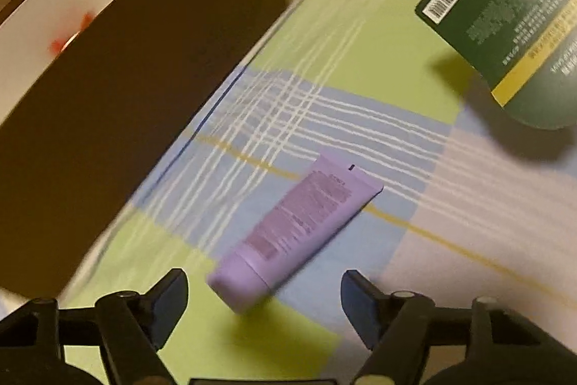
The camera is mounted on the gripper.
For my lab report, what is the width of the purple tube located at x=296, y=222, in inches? 1.3 inches
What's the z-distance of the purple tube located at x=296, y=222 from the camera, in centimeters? 19.5 centimeters
